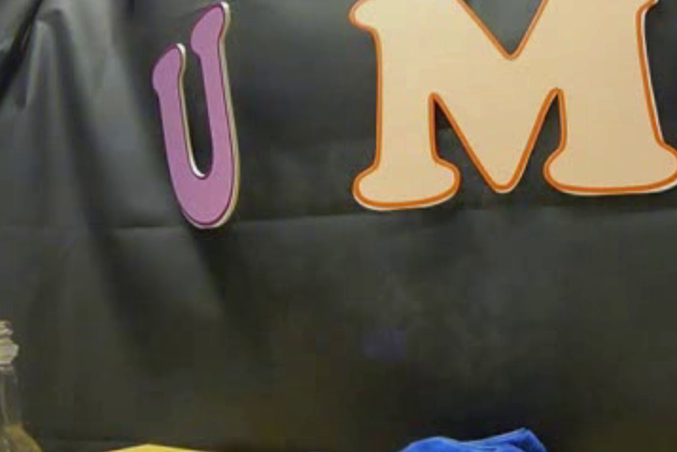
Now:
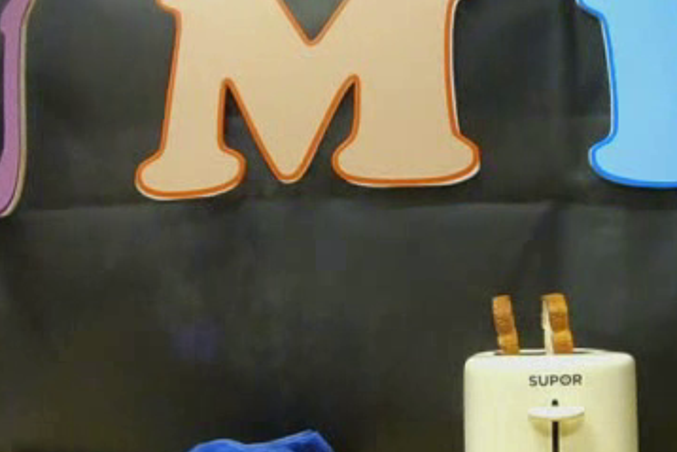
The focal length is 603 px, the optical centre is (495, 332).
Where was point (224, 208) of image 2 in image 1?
[439, 218]
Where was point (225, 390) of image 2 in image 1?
[440, 390]
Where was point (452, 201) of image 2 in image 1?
[661, 207]
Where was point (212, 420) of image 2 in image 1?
[425, 419]
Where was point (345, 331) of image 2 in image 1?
[562, 334]
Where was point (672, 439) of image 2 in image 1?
out of view
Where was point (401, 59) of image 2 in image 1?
[600, 71]
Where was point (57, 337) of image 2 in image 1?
[272, 339]
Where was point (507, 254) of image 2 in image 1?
out of view
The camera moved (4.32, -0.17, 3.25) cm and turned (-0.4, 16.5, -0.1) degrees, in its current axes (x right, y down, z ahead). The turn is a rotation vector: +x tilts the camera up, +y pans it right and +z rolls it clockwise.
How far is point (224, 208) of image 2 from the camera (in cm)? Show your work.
Same point in image 1: (439, 218)
Lens distortion: too large to triangulate
Depth ≈ 61.0 cm
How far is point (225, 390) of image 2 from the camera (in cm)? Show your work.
Same point in image 1: (440, 390)
Lens distortion: too large to triangulate
Depth ≈ 64.8 cm
